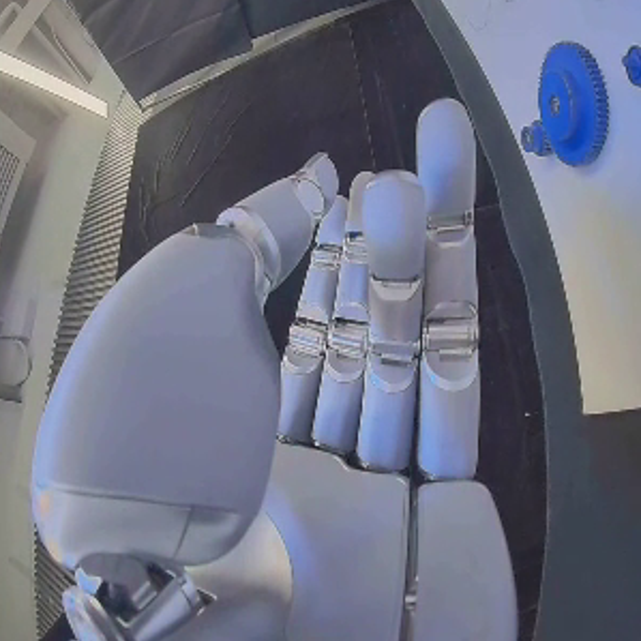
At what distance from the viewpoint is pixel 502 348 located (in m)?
0.726

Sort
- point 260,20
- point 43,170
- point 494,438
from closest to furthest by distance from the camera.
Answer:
point 494,438 < point 260,20 < point 43,170

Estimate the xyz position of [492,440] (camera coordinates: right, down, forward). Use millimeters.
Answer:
(454, 254, 694)

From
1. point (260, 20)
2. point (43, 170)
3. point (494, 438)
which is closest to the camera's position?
point (494, 438)

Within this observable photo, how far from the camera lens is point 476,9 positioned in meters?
0.203

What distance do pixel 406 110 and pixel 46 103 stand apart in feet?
8.756

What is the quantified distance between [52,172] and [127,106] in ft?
2.596

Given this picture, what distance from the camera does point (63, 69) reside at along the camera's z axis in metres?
1.403

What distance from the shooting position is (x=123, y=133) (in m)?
1.291

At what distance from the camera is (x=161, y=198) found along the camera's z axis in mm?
1086

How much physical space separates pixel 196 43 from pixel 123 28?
33.8 centimetres

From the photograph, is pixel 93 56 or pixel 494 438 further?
pixel 93 56

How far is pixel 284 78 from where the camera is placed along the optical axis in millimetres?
1017

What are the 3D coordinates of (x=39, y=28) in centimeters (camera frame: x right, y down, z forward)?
(-235.2, -203.1, 116.5)

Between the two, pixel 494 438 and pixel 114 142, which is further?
pixel 114 142

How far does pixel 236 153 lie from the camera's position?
3.306 feet

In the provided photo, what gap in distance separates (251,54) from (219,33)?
0.620ft

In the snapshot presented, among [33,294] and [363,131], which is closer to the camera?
[363,131]

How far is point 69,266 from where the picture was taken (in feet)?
4.002

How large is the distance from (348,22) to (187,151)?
854mm

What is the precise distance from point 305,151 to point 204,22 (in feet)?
2.199

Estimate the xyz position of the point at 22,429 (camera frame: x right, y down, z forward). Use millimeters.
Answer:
(-1792, 638, 1142)

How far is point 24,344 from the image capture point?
1.205m
